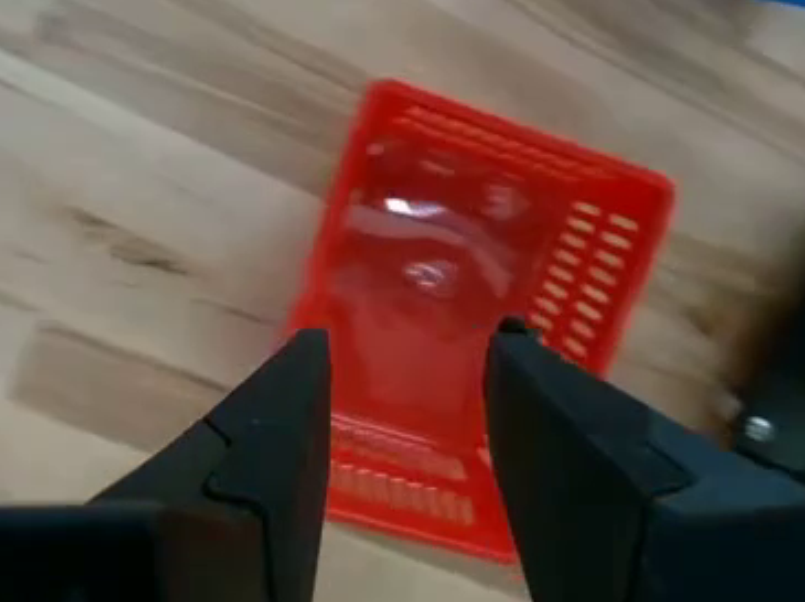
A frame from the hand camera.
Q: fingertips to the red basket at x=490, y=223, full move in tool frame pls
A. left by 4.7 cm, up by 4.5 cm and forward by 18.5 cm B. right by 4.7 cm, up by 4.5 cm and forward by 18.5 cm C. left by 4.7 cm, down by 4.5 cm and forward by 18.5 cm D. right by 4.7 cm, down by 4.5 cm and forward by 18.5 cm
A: D
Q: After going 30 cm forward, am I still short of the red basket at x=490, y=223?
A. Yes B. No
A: B
